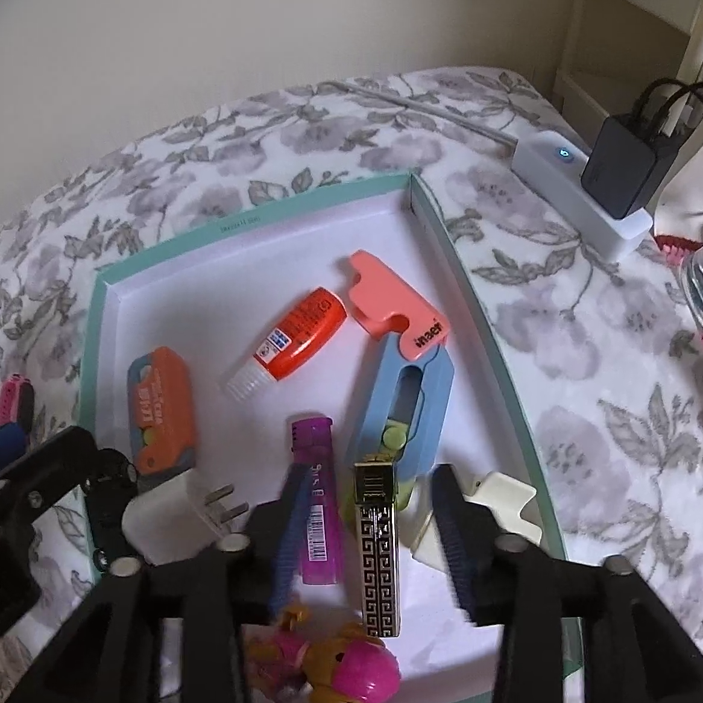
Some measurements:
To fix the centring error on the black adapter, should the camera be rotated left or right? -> right
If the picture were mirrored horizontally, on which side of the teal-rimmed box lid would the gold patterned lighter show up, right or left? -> left
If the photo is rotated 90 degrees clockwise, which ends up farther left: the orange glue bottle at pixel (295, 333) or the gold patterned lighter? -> the gold patterned lighter
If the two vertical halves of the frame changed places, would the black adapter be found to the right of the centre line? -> no
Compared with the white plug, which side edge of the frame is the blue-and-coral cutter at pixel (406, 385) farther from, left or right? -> left
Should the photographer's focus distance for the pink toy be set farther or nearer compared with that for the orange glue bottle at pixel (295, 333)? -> nearer
